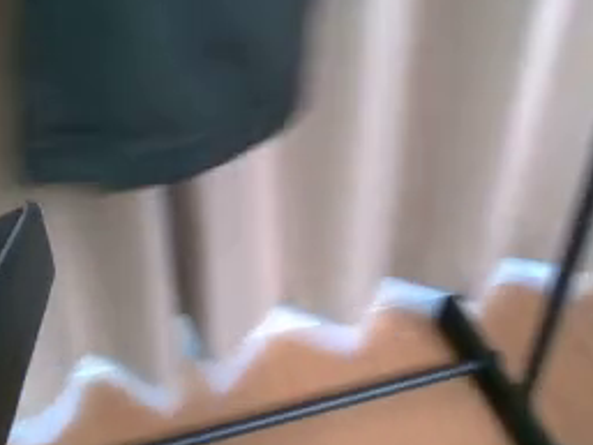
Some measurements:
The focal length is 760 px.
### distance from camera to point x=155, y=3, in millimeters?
Estimated at 238 millimeters.

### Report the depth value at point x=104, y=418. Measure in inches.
Roughly 37.6 inches from the viewpoint.

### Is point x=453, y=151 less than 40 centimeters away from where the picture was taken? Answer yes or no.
No

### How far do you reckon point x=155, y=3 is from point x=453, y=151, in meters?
I get 0.737 meters.

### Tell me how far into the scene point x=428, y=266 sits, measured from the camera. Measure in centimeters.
Around 106.7 centimeters.

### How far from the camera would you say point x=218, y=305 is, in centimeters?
I'd say 92.1 centimeters.

